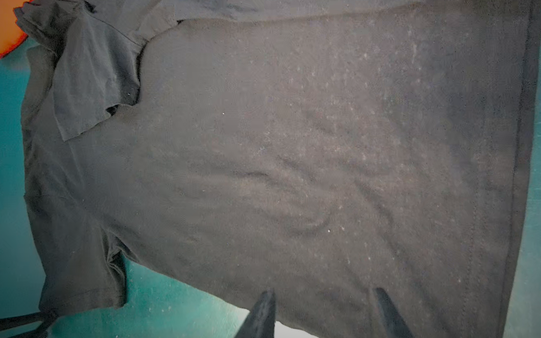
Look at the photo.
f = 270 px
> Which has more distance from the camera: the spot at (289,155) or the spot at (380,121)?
The spot at (289,155).
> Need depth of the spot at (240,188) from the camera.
Around 27.5 centimetres.
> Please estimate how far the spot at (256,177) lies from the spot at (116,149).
Around 21.7 centimetres.
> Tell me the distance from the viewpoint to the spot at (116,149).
Around 38.3 centimetres.
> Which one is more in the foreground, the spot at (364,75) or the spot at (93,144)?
The spot at (364,75).
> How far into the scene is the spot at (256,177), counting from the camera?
Around 26.3 centimetres.
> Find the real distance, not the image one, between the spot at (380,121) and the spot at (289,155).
Around 8.2 centimetres.
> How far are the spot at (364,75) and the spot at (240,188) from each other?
Around 15.1 centimetres.
